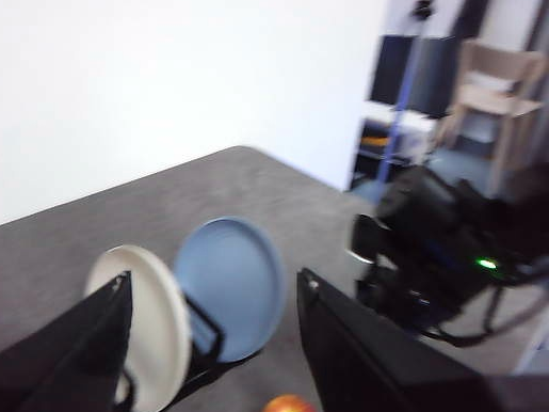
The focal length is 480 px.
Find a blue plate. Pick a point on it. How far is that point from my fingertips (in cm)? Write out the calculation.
Where the fingertips would meet: at (215, 286), depth: about 13.3 cm
Blue plate: at (227, 265), depth: about 70.7 cm
Forward = object depth - fingertip depth = 70.7 - 13.3 = 57.4 cm
Right of the fingertips: about 1.7 cm
Down from the fingertips: about 8.5 cm
Straight-line distance = sqrt(forward^2 + right^2 + down^2) = sqrt(57.4^2 + 1.7^2 + 8.5^2) = 58.1 cm
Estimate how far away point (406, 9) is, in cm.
158.6
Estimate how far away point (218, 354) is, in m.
0.647
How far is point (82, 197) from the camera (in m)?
1.016
